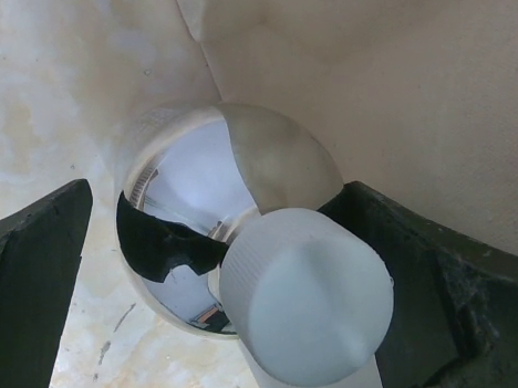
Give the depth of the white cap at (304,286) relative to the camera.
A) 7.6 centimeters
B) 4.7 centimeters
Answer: A
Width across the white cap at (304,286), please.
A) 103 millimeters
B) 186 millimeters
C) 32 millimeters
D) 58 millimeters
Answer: C
